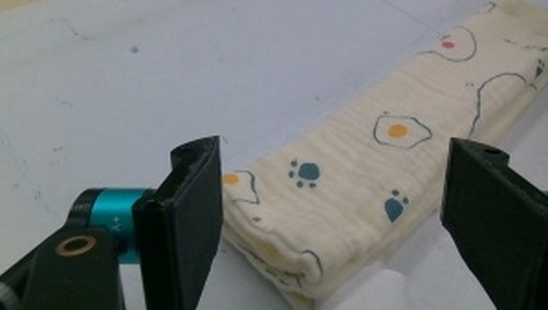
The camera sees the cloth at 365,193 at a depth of 17.5 cm.
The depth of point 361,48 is 28.4 cm.
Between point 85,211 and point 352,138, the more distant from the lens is point 352,138.
